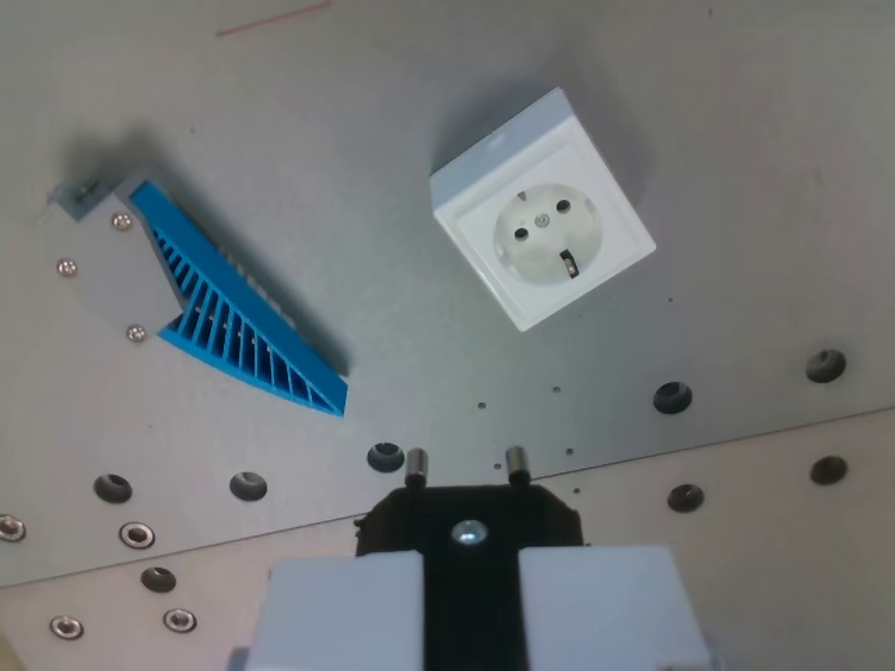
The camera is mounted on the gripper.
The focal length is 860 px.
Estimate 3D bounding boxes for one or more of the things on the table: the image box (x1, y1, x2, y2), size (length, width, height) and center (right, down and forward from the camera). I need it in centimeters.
1. white power socket: [431, 89, 656, 330]; [6.1, 5.9, 4.8]; [3.4, -5.0, 32.9] cm
2. blue plastic finned part: [130, 182, 347, 417]; [11.6, 3.5, 3.4]; [-9.1, -0.9, 35.8] cm

